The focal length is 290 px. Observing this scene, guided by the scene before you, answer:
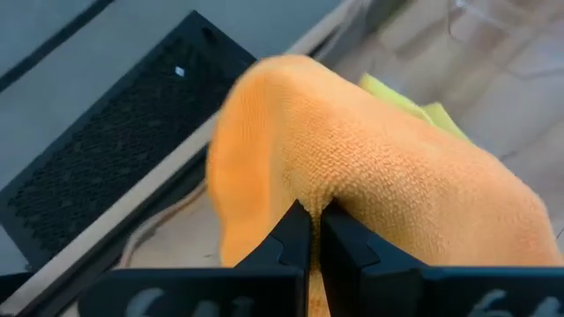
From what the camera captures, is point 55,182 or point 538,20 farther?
point 55,182

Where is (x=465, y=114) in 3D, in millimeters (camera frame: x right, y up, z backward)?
(161, 42, -251)

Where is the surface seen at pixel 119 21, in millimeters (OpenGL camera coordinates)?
(-778, 659, -1329)

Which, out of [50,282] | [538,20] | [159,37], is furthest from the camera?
[159,37]

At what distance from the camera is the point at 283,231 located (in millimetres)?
76

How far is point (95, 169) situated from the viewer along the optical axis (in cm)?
56.8

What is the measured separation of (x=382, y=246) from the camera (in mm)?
67

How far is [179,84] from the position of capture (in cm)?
58.4

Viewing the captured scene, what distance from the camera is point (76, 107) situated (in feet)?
4.047

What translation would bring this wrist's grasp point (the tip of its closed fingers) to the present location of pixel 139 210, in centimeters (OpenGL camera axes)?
(-13.7, -2.4, -13.8)

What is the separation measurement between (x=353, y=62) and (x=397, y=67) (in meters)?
0.040

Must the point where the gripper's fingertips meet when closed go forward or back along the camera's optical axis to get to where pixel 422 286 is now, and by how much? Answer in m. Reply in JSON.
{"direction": "back", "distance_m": 0.074}

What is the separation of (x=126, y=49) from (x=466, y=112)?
142.7cm

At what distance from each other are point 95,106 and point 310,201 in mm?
661

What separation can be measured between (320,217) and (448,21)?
282 millimetres

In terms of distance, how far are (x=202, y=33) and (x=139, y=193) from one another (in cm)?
47.6

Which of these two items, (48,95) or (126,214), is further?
(48,95)

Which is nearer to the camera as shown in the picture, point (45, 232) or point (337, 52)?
point (337, 52)

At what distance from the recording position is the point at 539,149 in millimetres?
239

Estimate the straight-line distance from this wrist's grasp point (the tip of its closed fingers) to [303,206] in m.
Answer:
0.016

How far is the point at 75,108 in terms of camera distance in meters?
1.234

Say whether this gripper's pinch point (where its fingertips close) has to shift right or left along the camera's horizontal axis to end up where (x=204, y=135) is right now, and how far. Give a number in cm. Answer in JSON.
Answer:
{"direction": "left", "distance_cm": 8.2}

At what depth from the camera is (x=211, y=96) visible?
569 millimetres

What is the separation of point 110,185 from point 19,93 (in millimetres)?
1202

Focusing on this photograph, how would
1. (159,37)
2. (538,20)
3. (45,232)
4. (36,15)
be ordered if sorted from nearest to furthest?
(538,20)
(45,232)
(159,37)
(36,15)

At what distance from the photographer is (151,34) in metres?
1.280

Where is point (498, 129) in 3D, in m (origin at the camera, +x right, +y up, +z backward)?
(0.186, 0.028, -0.246)
